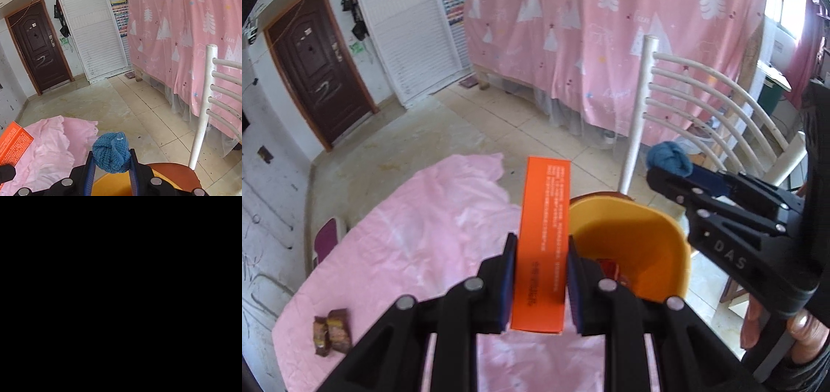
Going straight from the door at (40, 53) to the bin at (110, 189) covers 10 ft.
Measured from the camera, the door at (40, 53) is 8 ft away.
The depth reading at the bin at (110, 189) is 1 ft.
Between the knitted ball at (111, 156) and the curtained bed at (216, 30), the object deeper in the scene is the curtained bed.
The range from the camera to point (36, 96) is 9 ft.
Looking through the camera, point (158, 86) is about 5 ft away.
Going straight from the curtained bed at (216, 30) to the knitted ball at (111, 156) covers 3 ft.
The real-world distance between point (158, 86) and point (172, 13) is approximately 3 ft.
